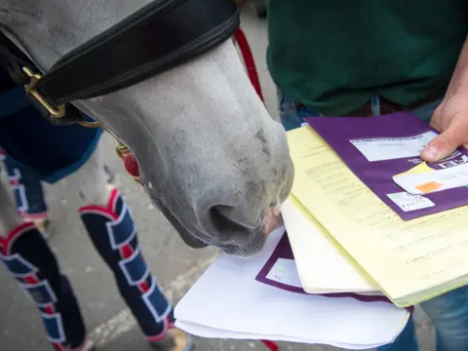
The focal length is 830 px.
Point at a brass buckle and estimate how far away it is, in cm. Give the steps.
Location: (39, 97)
Opposite edges: (22, 67), (59, 117)
Span in the image = sqrt((59 - 22)^2 + (117 - 67)^2) = 62 px
Physical span: about 6.2 cm
Distance from the camera = focal length * physical span / span in the image = 830 * 6.2 / 62 = 83.0 cm
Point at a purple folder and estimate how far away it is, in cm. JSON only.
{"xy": [402, 161], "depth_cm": 87.8}
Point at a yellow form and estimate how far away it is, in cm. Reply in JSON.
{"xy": [422, 238], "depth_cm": 78.7}
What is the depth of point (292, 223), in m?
0.817
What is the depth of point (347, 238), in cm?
79.3
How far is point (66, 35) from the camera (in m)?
0.733
